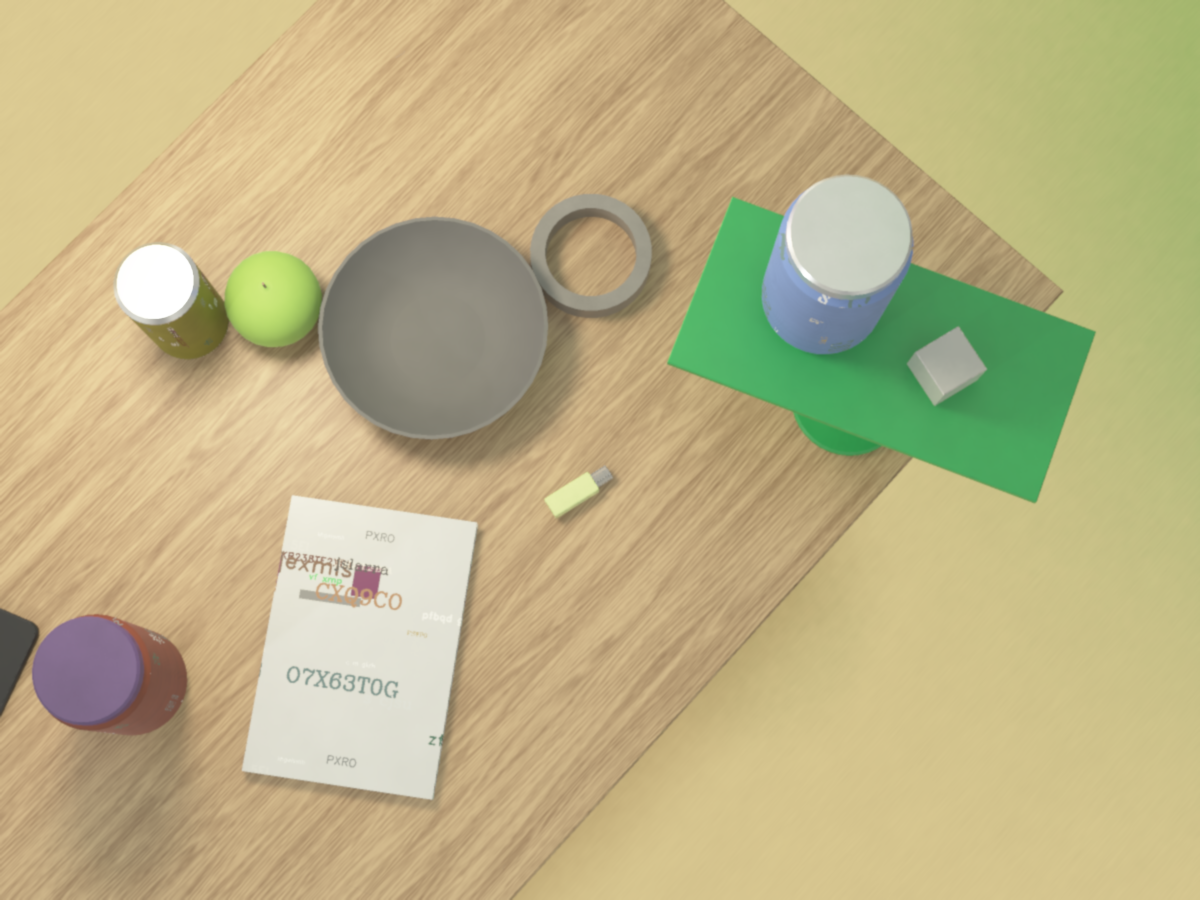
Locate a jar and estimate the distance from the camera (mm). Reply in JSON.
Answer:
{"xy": [836, 263], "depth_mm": 1163}

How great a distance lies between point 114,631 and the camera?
1309 mm

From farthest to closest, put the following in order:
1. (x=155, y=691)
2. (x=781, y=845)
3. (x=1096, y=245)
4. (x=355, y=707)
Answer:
(x=1096, y=245) → (x=781, y=845) → (x=355, y=707) → (x=155, y=691)

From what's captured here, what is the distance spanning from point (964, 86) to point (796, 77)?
2.893ft

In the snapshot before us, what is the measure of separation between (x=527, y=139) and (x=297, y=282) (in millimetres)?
241

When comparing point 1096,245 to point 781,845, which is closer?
point 781,845

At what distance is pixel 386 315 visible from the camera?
58.98 inches

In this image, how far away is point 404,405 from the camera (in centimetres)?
147.5

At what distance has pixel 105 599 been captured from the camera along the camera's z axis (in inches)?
57.44

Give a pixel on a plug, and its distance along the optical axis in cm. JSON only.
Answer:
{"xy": [577, 491], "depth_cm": 146.2}

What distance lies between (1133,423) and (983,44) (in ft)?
1.758

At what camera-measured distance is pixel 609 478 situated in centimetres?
146.7

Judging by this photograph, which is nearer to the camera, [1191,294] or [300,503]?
[300,503]

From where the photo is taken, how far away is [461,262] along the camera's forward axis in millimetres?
1495

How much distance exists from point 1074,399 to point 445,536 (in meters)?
1.102

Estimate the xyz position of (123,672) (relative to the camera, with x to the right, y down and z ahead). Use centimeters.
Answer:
(-34.5, 16.1, 130.4)

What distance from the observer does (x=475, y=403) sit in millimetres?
1474

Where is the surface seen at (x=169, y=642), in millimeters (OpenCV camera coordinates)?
(-343, 153, 1434)

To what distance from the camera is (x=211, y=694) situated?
4.740ft
